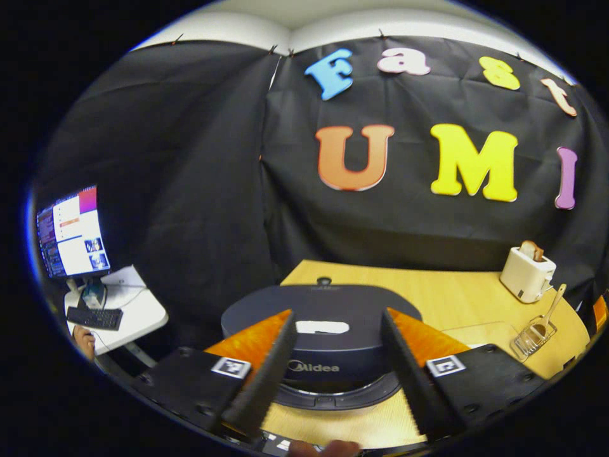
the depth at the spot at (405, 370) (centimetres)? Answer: Maybe 6.3 centimetres.
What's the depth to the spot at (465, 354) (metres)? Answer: The camera is 0.050 metres from the spot at (465, 354).
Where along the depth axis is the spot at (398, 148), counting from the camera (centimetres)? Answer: It's about 60.8 centimetres away.
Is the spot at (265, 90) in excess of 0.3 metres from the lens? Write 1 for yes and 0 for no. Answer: 1
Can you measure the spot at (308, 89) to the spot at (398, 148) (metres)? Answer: 0.565 metres
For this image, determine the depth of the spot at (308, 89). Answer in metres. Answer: Somewhere near 0.753 metres.
